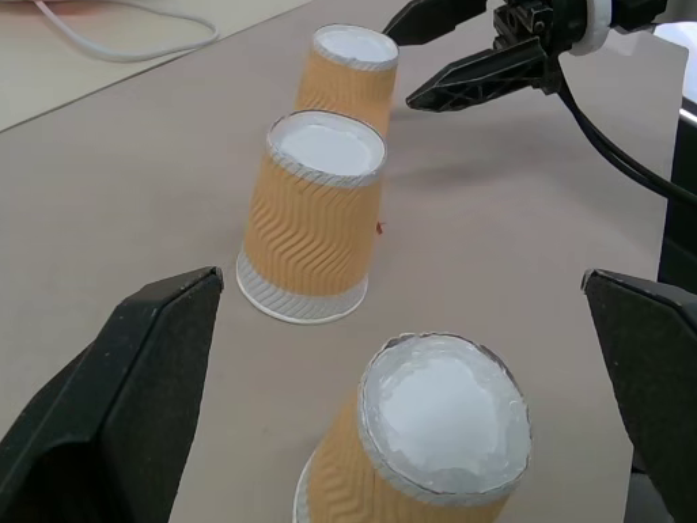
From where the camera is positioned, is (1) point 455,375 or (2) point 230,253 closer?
(1) point 455,375

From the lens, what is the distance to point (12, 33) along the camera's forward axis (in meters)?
0.408

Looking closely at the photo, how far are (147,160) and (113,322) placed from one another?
28.7 centimetres

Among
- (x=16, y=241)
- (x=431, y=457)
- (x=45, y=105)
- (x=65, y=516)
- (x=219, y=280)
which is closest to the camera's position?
(x=65, y=516)

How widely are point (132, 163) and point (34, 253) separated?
0.088m

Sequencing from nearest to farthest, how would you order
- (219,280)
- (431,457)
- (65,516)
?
(65,516)
(219,280)
(431,457)

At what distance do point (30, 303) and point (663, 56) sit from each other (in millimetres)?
763

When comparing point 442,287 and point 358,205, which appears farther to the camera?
point 442,287

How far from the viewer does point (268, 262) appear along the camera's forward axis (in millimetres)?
247

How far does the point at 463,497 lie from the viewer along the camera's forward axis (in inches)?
5.40

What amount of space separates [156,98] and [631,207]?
364mm

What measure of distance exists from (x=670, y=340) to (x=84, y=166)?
326 mm

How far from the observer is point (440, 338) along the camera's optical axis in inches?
6.67

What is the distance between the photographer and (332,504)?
168mm

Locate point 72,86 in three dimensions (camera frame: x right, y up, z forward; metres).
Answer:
(-0.195, 0.124, 0.375)

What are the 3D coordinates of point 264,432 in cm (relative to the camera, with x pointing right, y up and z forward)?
(-3.6, -7.2, 22.7)

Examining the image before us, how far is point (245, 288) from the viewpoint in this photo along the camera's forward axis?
277 mm

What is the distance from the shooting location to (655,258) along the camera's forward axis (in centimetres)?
36.5

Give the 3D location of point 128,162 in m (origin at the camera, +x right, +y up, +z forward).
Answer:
(-0.137, 0.062, 0.332)

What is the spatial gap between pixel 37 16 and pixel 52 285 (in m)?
0.296

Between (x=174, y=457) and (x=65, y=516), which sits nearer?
(x=65, y=516)

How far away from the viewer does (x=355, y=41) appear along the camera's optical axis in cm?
32.1

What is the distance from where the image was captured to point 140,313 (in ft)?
0.247
